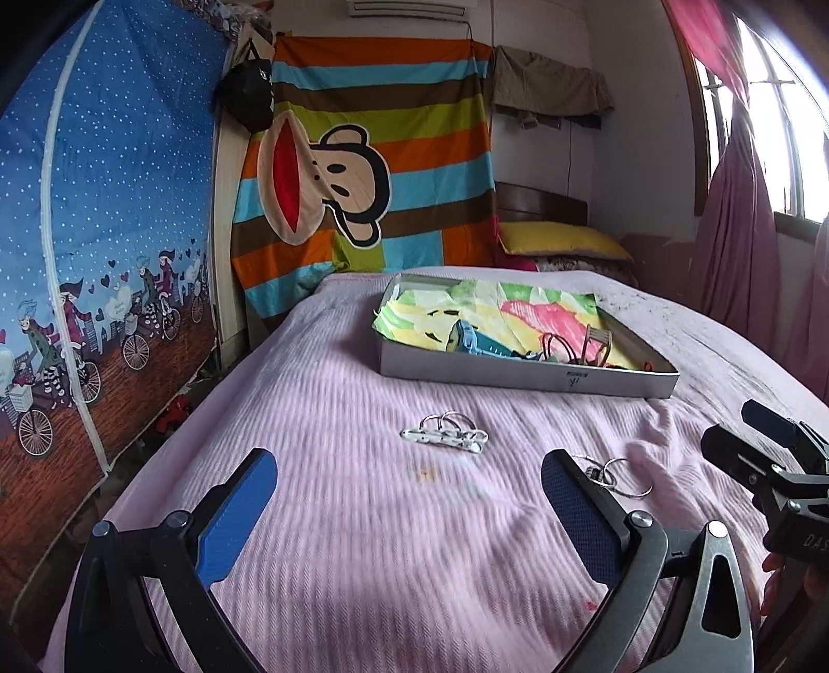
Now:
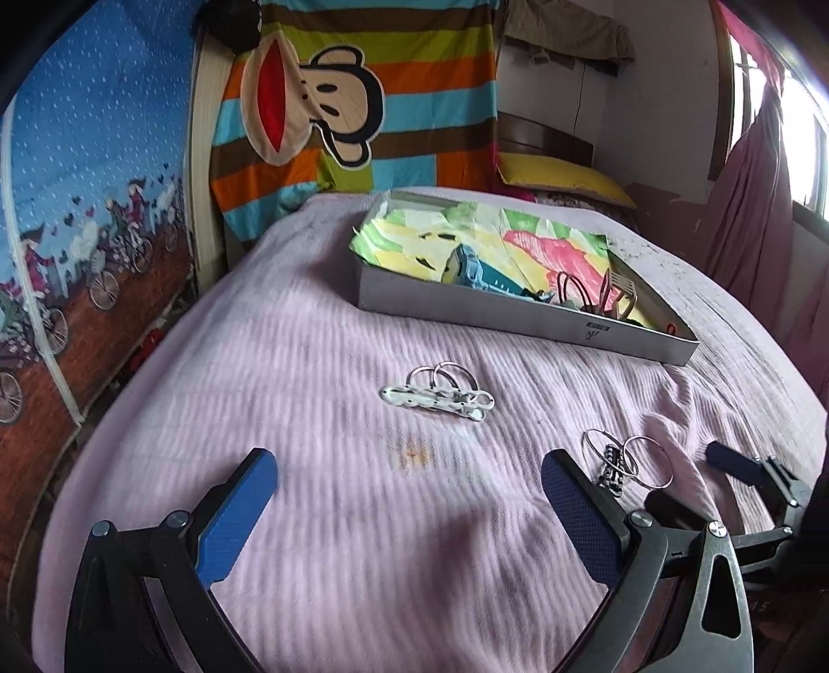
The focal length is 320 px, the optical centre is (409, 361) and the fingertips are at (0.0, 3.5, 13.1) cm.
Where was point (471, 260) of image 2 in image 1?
[467, 331]
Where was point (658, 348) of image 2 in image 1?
[638, 385]
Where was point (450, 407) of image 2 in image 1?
[454, 441]
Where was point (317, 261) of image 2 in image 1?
[345, 338]
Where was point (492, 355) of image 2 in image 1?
[487, 406]
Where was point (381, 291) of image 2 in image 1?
[398, 361]
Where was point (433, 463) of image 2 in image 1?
[440, 479]
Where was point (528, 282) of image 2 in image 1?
[521, 346]
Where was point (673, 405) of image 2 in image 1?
[653, 431]
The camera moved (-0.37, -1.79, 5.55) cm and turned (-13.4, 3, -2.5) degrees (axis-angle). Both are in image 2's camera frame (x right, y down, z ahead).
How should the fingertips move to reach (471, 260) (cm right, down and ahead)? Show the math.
Match in image 1: (467, 331)
Lens distortion: too large to triangulate
Depth by eye ~ 20.7 cm
Right of the camera ~ 4.2 cm
Down from the camera ~ -6.9 cm
Offset = (right, down, depth) - fingertips = (4.2, -6.9, 20.7) - (0.0, 3.5, 13.1) = (4.2, -10.4, 7.6) cm
Between the fingers? no
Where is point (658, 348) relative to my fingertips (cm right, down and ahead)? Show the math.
Match in image 1: (638, 385)
Lens distortion: too large to triangulate
Depth by eye ~ 23.0 cm
Right of the camera ~ 23.2 cm
Down from the camera ~ -1.2 cm
Offset = (right, down, depth) - fingertips = (23.2, -1.2, 23.0) - (0.0, 3.5, 13.1) = (23.2, -4.7, 9.9) cm
Between the fingers? no
